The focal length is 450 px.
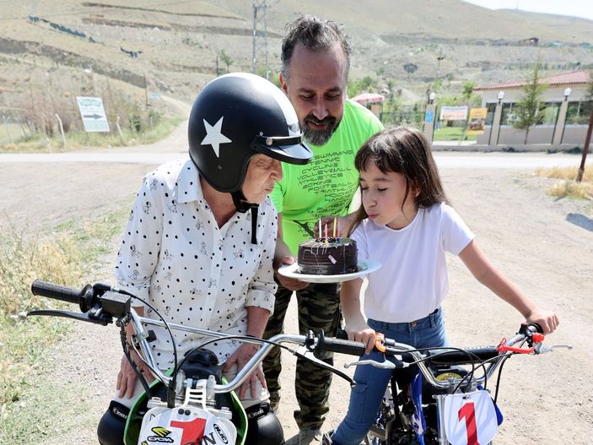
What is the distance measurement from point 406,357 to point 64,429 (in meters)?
2.66

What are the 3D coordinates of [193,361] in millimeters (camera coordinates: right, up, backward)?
(-401, -543, -1773)

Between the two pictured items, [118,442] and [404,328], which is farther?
[404,328]

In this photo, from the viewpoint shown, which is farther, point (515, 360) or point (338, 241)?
point (515, 360)

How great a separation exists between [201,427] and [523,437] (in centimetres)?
301

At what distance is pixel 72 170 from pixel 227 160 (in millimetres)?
16897

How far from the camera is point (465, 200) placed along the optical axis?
11711 mm

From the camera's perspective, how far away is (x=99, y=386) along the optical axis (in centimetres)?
388

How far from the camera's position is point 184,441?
4.82 ft

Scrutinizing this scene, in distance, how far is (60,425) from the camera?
335 cm

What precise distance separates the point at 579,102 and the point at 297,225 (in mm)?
33869

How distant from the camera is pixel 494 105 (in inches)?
1249

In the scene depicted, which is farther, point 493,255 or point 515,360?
point 493,255

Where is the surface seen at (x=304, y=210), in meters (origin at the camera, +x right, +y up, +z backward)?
(0.06, 0.08, -3.06)

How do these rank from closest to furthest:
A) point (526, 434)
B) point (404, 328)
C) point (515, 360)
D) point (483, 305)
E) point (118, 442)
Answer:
point (118, 442), point (404, 328), point (526, 434), point (515, 360), point (483, 305)

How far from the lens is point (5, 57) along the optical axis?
6175cm

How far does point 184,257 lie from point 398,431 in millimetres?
1442

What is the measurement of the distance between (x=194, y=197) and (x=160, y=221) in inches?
7.9

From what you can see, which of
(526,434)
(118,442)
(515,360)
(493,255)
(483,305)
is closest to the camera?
(118,442)

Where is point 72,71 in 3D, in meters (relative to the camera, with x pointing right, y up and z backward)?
(-28.49, 19.17, -57.75)

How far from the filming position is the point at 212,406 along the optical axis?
1614 millimetres

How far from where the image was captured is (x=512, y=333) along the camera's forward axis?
5000 mm

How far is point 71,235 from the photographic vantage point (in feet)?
26.8
